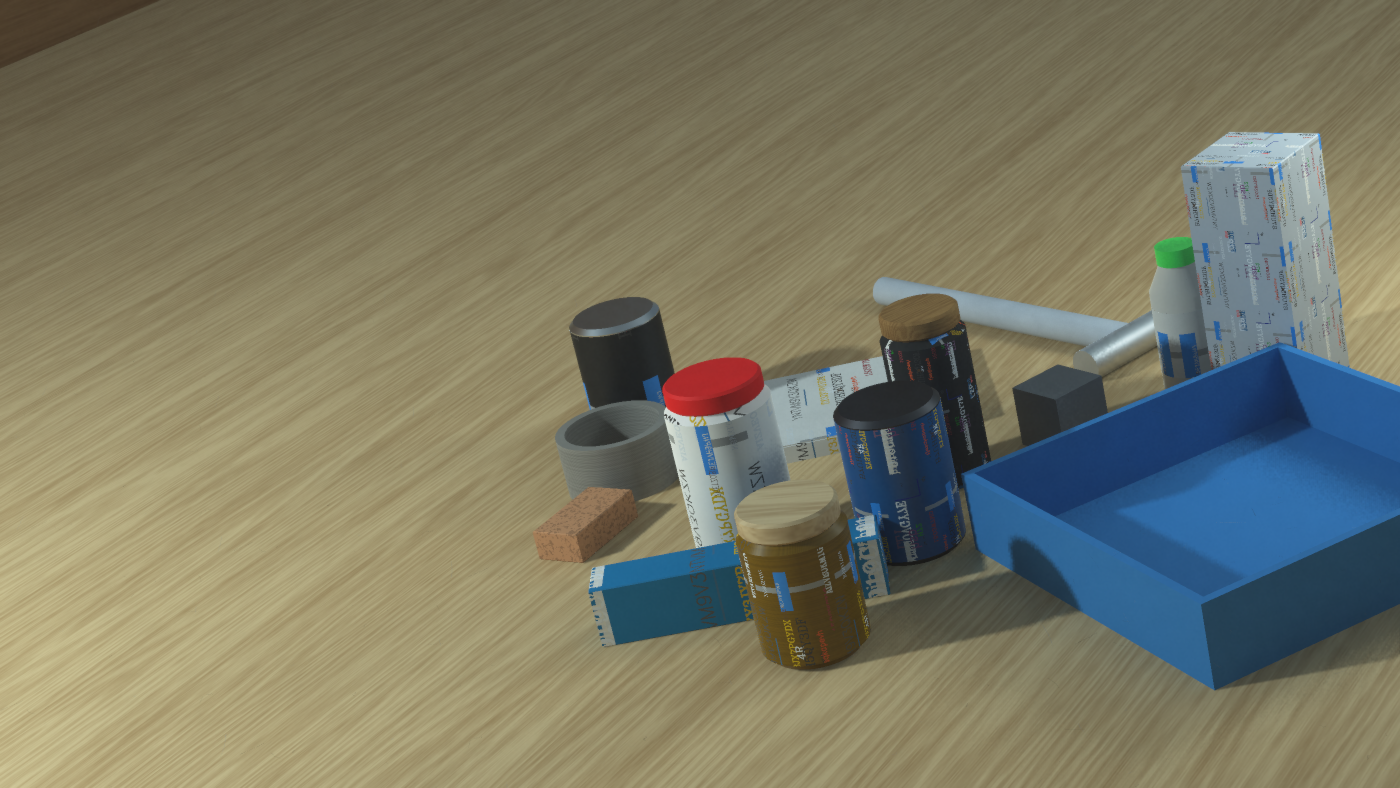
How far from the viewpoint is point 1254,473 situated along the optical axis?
5.433 ft

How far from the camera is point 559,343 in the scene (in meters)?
2.220

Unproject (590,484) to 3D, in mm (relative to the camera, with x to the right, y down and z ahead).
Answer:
(-84, 70, 1850)

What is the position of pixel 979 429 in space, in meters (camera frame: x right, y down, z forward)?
(0.202, 0.026, 1.735)

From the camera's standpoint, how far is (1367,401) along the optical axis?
163.2cm

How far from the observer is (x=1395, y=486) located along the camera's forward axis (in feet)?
5.227

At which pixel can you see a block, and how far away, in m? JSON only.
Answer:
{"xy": [1057, 402], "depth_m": 1.738}

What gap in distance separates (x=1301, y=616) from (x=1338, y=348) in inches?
15.23

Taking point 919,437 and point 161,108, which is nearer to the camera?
point 919,437

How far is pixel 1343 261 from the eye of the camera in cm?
198.6

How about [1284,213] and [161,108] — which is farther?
[161,108]

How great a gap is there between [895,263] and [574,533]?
57.9cm

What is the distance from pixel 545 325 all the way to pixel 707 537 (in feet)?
2.079

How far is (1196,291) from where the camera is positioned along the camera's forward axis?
5.824 ft

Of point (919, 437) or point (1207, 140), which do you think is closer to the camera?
point (919, 437)

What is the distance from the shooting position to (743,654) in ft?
5.190

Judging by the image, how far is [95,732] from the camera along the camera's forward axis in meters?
1.685

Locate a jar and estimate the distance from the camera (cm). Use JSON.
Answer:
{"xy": [940, 364], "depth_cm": 170.1}

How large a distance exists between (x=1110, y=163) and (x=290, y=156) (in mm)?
1199
